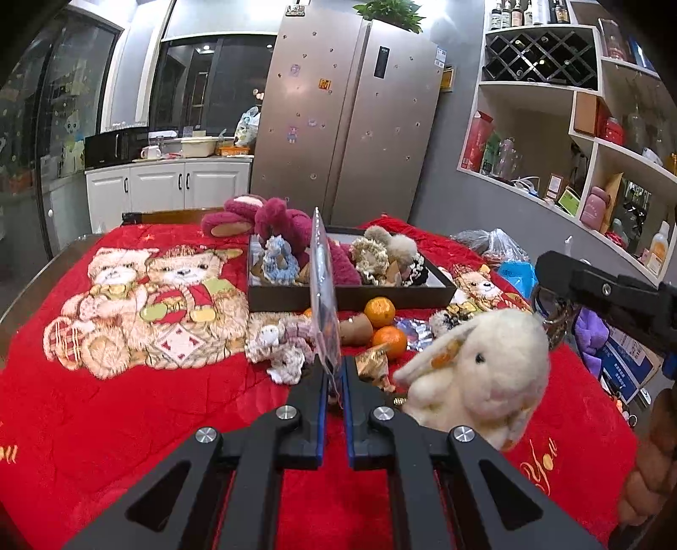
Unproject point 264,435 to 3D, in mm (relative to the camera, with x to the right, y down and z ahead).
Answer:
(-21, 43, 67)

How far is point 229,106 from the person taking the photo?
1.526 meters

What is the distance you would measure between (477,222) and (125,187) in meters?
2.142

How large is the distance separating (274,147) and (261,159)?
0.283 feet

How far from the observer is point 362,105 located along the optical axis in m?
1.038

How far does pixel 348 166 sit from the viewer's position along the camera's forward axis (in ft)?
3.991

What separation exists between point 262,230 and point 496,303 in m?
0.447

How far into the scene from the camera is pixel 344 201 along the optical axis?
4.348ft

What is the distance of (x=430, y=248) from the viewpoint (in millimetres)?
611

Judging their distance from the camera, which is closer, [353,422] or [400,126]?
[353,422]

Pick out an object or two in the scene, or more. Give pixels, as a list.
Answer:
- badge (324, 292)

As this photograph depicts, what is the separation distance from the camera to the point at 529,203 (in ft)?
2.375

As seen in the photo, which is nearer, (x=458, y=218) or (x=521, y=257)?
(x=521, y=257)

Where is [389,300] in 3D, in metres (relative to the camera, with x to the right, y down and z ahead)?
(0.073, 0.011, 0.336)

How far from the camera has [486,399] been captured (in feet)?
0.343

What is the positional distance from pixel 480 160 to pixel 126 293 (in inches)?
53.30

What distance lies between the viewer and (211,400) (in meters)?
0.199
